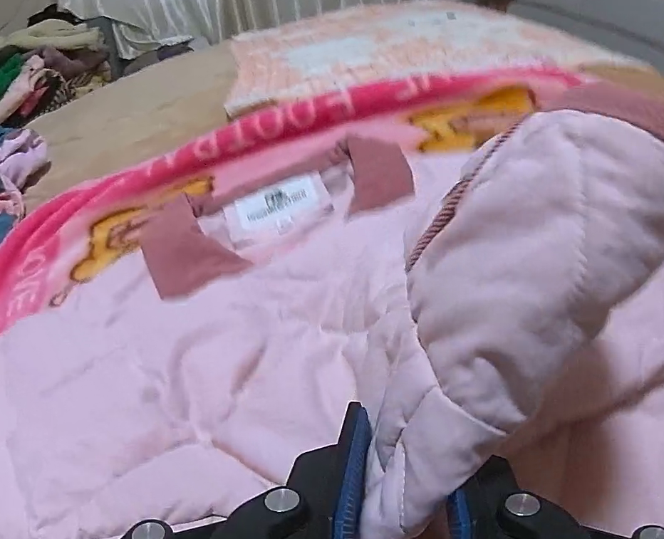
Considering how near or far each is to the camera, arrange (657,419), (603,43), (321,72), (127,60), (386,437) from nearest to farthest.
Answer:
(386,437), (657,419), (321,72), (603,43), (127,60)

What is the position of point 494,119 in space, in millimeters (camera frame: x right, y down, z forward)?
(181, -179, 466)

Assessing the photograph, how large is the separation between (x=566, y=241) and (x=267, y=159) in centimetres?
44.4

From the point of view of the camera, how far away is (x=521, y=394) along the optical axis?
7.6 centimetres

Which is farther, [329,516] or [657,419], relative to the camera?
[657,419]

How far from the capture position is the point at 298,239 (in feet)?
1.087

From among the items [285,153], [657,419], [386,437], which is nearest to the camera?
[386,437]

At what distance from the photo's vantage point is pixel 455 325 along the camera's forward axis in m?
0.085

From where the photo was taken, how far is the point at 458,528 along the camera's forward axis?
2.60 inches

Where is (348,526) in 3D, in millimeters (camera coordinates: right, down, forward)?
(2, 48, 72)

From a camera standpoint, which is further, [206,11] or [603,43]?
[206,11]

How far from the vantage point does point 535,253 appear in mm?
76

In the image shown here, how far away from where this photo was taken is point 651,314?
17.9cm

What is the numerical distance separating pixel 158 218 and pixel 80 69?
1998 millimetres

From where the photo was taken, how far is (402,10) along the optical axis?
1.223 meters

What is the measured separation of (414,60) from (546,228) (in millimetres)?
746

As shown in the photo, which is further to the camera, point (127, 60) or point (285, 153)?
point (127, 60)

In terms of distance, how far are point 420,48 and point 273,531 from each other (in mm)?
890

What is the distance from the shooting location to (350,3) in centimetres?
227.8

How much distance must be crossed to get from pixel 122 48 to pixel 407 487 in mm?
2642

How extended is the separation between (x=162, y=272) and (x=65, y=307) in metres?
0.110

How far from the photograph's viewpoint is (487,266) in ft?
0.276

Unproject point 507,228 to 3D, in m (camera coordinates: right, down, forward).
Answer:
(0.035, -0.009, 0.083)
